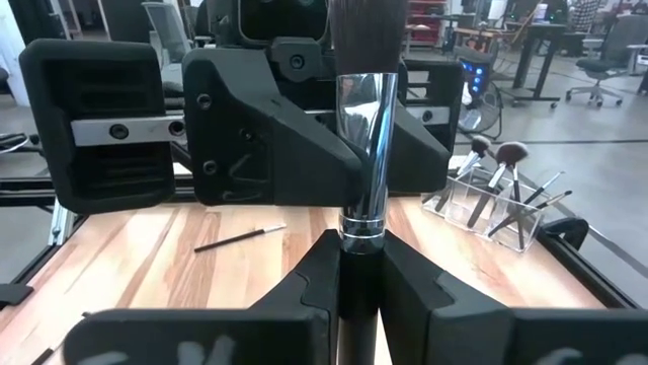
I'd like the distance from the camera to the brush at pixel (363,152). (Unit: metres)

0.08

Of point (583,86) and point (399,250), which sits deeper in the scene?

point (583,86)

Say the depth of point (598,71). (Unit: metres)

4.40

How far away does point (577,62) sit from the point where this was shot in metres?

4.39

